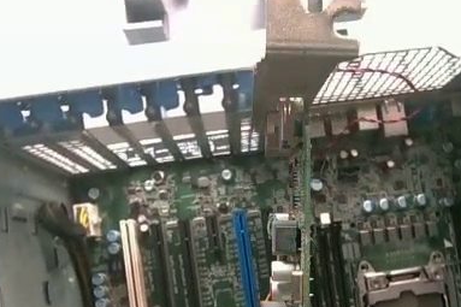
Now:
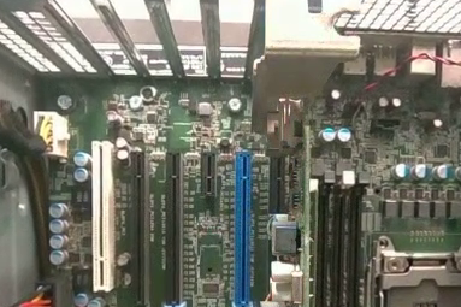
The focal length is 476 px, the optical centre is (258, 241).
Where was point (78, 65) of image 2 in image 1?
[102, 165]
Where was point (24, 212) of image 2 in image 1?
[73, 284]
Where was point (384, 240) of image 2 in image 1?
[364, 264]
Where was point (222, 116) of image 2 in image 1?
[218, 185]
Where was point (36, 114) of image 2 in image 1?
[75, 207]
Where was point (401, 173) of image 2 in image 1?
[368, 208]
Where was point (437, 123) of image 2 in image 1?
[390, 164]
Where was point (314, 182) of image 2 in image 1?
hidden
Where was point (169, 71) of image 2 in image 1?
[171, 157]
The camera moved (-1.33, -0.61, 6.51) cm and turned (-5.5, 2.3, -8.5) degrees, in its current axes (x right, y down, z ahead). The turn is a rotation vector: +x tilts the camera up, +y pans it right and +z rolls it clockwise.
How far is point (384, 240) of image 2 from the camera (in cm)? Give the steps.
In image 1: (364, 264)
Lens distortion: small
With the camera's turn undone = (364, 264) rotated by (5.5, -2.3, 8.5) degrees = (343, 232)
Parallax in x = 343 - 384 = -41 px
Pixels from centre = 343 - 258 = 85 px
Depth = (focal length × move right - pixels from centre × move ahead) / parallax = (476 × (-1.33) - 85 × 6.51) / (-41) = (-633.08 - 553.35) / (-41) = -1186.43 / (-41) = 28.9 cm
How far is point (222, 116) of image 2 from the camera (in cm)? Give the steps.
In image 1: (218, 185)
Lens distortion: small
With the camera's turn undone = (218, 185) rotated by (5.5, -2.3, 8.5) degrees = (210, 131)
Parallax in y = 131 - 116 = 15 px
Pixels from centre = 131 - 241 = -110 px
Depth = (focal length × move down - pixels from centre × move ahead) / parallax = (476 × (-0.61) - (-110) × 6.51) / 15 = (-290.36 - (-716.1)) / 15 = 425.74 / 15 = 28.4 cm
